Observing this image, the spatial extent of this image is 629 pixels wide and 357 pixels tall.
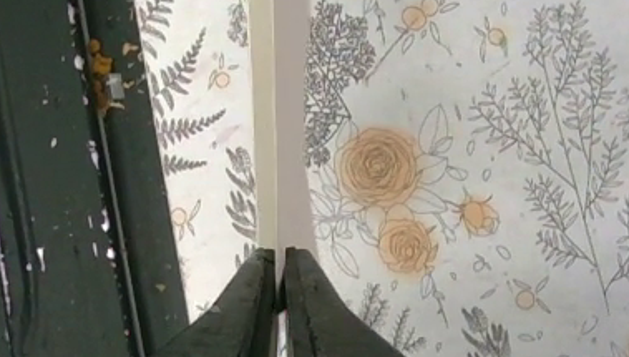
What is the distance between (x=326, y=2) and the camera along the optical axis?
366mm

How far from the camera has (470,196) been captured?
0.363m

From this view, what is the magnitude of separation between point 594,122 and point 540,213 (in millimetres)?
53

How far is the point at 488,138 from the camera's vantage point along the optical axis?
0.364 m

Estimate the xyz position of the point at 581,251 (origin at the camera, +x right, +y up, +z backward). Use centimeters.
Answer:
(13.2, -3.6, -36.1)

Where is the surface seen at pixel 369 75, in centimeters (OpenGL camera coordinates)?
(2.7, 5.2, -36.5)

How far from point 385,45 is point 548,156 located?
3.88 inches

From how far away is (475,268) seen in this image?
1.188 ft

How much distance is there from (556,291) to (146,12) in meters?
0.251

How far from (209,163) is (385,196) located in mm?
91

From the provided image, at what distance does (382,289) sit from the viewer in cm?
36.2

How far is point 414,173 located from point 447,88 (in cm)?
4.6

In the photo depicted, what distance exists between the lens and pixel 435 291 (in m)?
0.362

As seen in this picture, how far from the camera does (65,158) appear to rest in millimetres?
366

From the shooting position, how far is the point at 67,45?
36.8 centimetres

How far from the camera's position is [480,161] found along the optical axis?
1.192ft

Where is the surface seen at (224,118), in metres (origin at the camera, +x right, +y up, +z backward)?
(-0.046, 0.031, -0.367)

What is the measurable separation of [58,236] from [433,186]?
0.633ft
